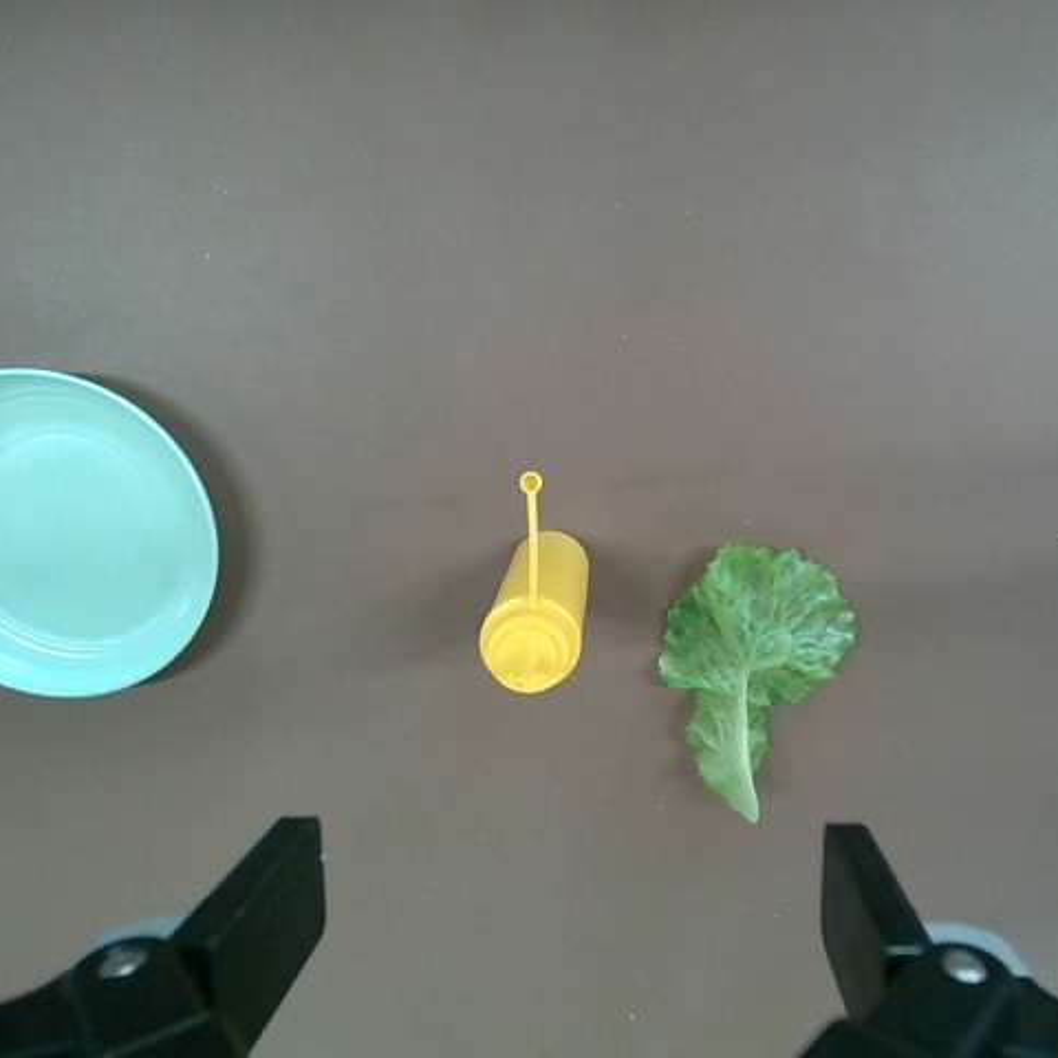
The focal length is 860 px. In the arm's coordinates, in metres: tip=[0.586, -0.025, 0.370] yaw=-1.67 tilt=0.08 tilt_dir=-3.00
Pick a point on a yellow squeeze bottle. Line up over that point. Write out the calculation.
Yellow squeeze bottle: at (532, 633)
Where the gripper would land: (602, 513)
Gap right in the image ≈ -0.031 m
Gap up in the image ≈ -0.029 m
Image right, in the arm's axes = (cos(yaw), sin(yaw)) = (cos(-1.67), sin(-1.67)) = (-0.099, -0.995)
Image up, in the arm's axes = (-sin(yaw), cos(yaw)) = (0.995, -0.099)
Move = gap right · image right + gap up · image up = -0.031 · (-0.099, -0.995) + (-0.029) · (0.995, -0.099) = (-0.026, 0.034) m
Target = tip + move = (0.586, -0.025) + (-0.026, 0.034) = (0.560, 0.009) m
Length of the move = √((-0.026)² + 0.034²) = 0.043 m
Lined up before moving (within 0.02 m)? 0.043 ≥ 0.02, so no
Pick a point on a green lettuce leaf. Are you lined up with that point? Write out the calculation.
Green lettuce leaf: at (761, 629)
Where the gripper would land: (602, 513)
Gap right in the image ≈ 0.097 m
Gap up in the image ≈ -0.073 m
Image right, in the arm's axes = (cos(yaw), sin(yaw)) = (cos(-1.67), sin(-1.67)) = (-0.099, -0.995)
Image up, in the arm's axes = (-sin(yaw), cos(yaw)) = (0.995, -0.099)
Move = gap right · image right + gap up · image up = 0.097 · (-0.099, -0.995) + (-0.073) · (0.995, -0.099) = (-0.082, -0.089) m
Target = tip + move = (0.586, -0.025) + (-0.082, -0.089) = (0.504, -0.114) m
Length of the move = √((-0.082)² + (-0.089)²) = 0.121 m
Lined up (within 0.02 m)? 0.121 ≥ 0.02, so no
